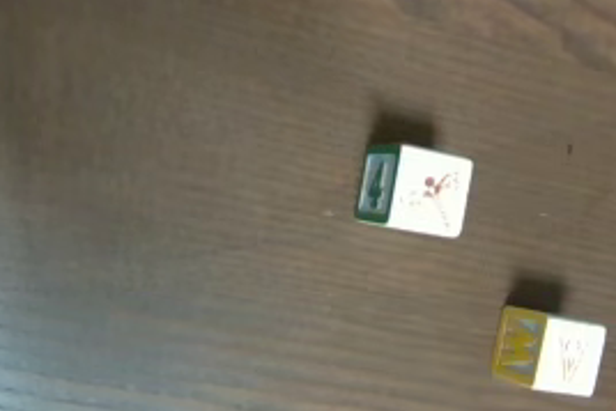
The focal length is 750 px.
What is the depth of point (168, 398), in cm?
28.0
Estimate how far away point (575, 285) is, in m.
0.333
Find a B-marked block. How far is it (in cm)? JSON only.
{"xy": [550, 345], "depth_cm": 29.6}
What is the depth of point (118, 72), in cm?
26.0
